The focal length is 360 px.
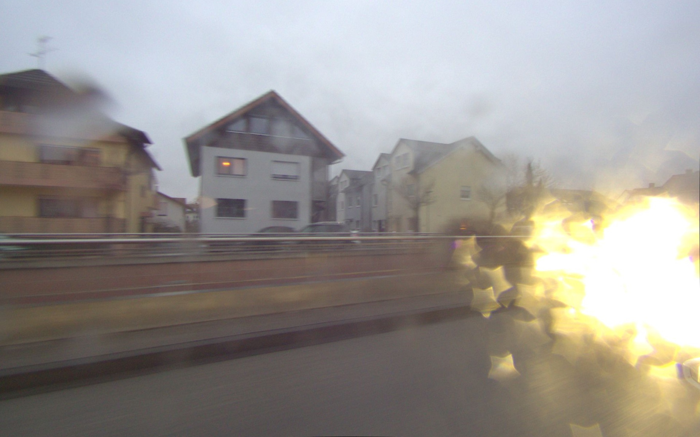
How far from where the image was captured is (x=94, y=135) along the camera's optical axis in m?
20.9

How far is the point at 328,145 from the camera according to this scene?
26.4 m

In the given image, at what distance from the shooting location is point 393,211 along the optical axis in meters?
34.1

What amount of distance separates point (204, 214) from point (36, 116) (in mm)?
9994

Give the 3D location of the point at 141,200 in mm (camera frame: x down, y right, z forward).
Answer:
(-1512, -16378, 27847)

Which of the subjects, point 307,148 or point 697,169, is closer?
point 307,148

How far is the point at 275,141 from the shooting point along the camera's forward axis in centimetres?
2538

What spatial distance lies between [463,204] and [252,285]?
23881 mm

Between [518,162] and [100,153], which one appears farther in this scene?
[518,162]

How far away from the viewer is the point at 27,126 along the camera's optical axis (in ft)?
64.6

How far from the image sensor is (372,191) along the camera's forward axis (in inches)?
1619

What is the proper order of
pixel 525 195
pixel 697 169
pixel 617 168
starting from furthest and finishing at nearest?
pixel 697 169
pixel 525 195
pixel 617 168

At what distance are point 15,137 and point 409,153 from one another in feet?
86.6

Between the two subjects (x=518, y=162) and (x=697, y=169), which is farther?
(x=697, y=169)

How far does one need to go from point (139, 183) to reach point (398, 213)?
69.5ft

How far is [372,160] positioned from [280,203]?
17086 millimetres

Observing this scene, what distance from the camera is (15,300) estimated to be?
9913 mm

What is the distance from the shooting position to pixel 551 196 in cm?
2520

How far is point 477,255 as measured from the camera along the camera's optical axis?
761cm

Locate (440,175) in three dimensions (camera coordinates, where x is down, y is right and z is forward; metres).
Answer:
(-3.80, 7.68, 31.33)

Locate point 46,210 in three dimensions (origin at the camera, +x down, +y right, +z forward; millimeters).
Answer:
(-596, -17540, 20535)

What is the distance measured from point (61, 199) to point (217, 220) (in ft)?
28.2

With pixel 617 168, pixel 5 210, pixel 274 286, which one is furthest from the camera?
pixel 5 210
